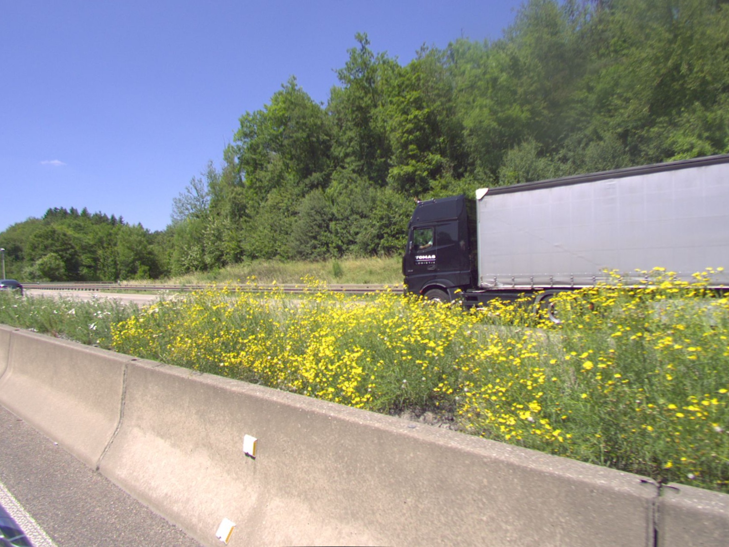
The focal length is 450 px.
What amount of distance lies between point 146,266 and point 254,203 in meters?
26.5

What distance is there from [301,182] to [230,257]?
10.5 meters

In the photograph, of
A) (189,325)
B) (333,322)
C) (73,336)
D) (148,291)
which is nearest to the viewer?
(333,322)

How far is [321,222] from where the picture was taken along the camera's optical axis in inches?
1512

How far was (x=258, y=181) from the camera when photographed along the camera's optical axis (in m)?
59.8

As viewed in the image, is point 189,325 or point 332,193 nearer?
point 189,325

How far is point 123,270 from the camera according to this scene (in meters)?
63.2

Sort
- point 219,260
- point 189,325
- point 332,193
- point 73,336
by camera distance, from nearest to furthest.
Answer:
point 73,336 → point 189,325 → point 332,193 → point 219,260

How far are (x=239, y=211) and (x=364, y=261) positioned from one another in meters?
21.3

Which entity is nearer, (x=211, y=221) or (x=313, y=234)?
(x=313, y=234)

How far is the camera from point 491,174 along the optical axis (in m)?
31.5

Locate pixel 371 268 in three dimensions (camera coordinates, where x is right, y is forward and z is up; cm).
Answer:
(42, 3161, 33)

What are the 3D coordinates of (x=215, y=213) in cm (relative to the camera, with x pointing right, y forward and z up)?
(-1965, 5886, 776)

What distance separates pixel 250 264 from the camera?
45.6m

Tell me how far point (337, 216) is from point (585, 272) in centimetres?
2678

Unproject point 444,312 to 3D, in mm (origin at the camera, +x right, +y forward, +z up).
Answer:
(584, 3372, -279)

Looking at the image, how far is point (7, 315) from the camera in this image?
831cm

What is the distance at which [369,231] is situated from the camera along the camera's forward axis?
34.6 m

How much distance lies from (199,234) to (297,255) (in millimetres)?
17784

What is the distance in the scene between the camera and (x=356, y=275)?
32.0m

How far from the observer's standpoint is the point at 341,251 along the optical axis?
37.6 m

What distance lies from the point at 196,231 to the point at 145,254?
1838 cm

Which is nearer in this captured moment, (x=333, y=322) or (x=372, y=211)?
(x=333, y=322)
